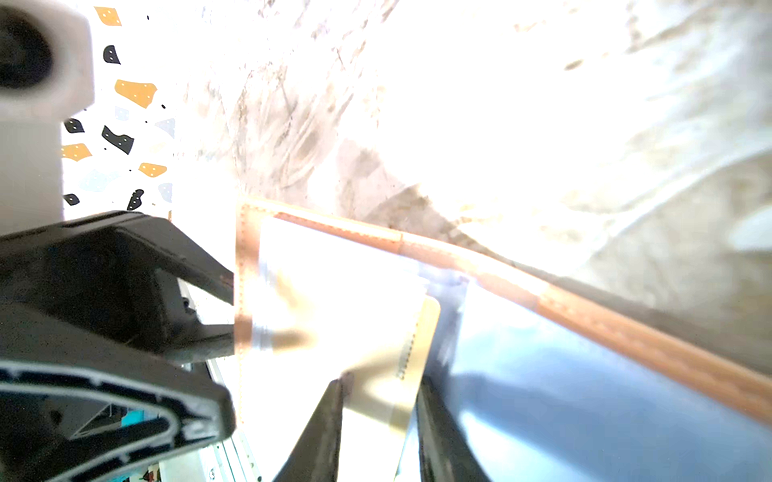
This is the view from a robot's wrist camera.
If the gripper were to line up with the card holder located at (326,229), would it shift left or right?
left
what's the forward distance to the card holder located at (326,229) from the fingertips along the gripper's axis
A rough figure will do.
2 cm
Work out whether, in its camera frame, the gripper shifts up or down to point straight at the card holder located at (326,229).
up
